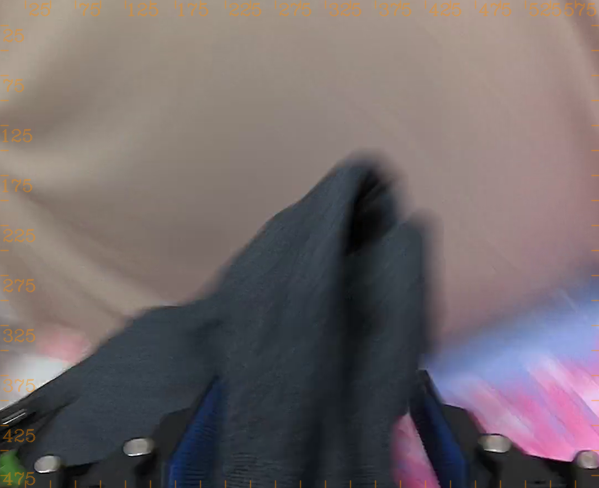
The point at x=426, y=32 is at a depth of twenty-two centimetres.
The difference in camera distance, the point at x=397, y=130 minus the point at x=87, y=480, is twenty-one centimetres.
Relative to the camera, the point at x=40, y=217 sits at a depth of forty-two centimetres.
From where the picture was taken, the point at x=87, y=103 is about thirty centimetres away.
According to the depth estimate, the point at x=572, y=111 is twenty-two centimetres from the camera.
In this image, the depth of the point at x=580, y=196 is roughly twenty-six centimetres.
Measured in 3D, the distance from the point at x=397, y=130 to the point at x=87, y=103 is thirty-two centimetres.
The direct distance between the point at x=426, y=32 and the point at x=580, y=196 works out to twenty-three centimetres.
